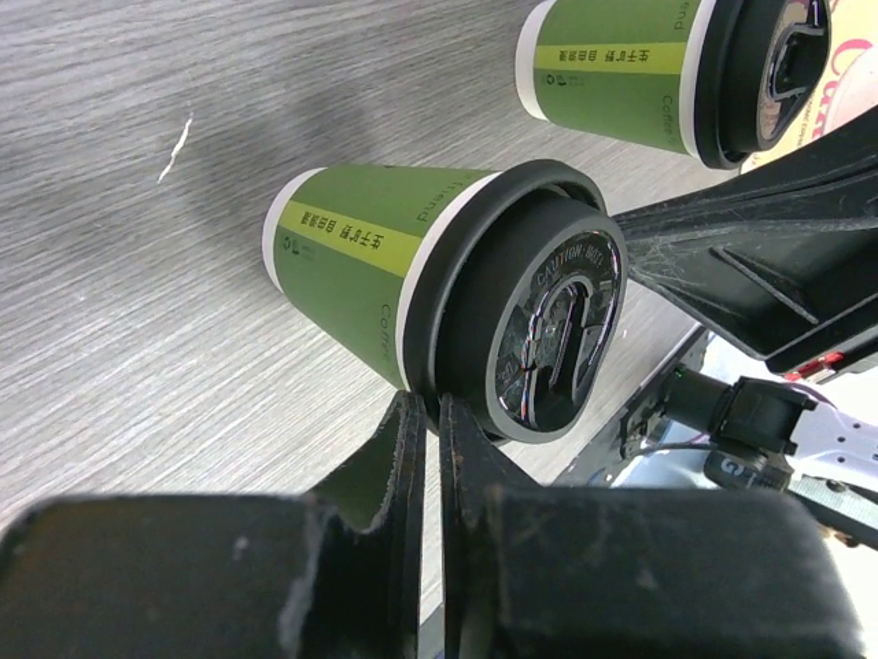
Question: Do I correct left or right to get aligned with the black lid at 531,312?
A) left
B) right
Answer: B

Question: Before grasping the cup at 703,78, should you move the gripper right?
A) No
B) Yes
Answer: B

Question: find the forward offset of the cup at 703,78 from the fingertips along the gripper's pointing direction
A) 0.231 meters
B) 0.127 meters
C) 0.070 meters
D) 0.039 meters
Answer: B

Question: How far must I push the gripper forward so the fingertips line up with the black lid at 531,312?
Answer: 0.014 meters

